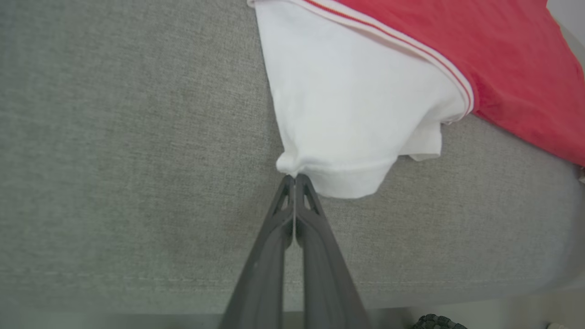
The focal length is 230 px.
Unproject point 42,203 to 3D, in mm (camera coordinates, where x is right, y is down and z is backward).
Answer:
(-98, 16, -82)

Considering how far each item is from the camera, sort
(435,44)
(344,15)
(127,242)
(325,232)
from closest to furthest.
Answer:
1. (325,232)
2. (127,242)
3. (344,15)
4. (435,44)

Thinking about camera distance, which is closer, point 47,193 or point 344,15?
point 47,193

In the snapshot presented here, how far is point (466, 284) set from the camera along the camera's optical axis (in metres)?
0.156

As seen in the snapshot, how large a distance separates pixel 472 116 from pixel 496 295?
13.7 centimetres

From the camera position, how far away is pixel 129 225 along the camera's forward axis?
0.302 feet

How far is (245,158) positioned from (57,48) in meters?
0.092

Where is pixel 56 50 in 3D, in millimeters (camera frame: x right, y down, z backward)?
(-99, -48, -86)

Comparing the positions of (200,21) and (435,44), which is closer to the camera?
(200,21)

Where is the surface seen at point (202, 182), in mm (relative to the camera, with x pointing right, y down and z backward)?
(-41, 8, -101)

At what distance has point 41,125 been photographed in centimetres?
8.3

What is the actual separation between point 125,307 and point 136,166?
61 millimetres

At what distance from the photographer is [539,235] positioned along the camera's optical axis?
0.572ft

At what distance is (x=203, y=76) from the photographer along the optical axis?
10.2cm

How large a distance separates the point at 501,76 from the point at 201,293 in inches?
9.62

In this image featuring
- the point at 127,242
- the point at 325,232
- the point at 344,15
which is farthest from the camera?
the point at 344,15

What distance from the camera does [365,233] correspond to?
129 mm

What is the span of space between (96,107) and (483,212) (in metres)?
0.232

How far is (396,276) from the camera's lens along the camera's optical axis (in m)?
0.138

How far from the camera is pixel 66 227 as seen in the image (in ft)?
0.278

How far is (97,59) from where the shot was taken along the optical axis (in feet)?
0.296

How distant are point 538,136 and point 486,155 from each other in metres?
0.063

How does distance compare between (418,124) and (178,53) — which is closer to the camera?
(178,53)
